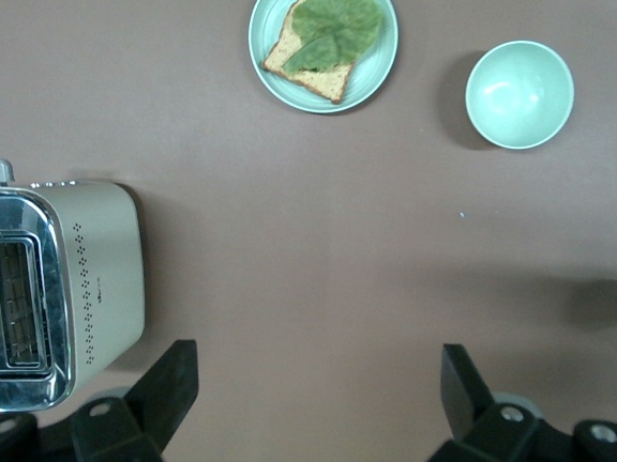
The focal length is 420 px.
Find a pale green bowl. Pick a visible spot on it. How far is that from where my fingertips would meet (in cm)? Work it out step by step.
Where the fingertips would meet: pixel (320, 366), depth: about 16.4 cm
Pale green bowl: pixel (520, 87), depth: about 56.2 cm
Forward = object depth - fingertip depth = 56.2 - 16.4 = 39.8 cm
Right of the fingertips: about 24.7 cm
Down from the fingertips: about -23.0 cm
Distance = sqrt(forward^2 + right^2 + down^2) = sqrt(39.8^2 + 24.7^2 + (-23.0)^2) = 52.2 cm
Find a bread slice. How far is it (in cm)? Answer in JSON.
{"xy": [329, 85], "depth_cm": 55.8}
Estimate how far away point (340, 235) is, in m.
0.61
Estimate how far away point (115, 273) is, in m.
0.53
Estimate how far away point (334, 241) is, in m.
0.61
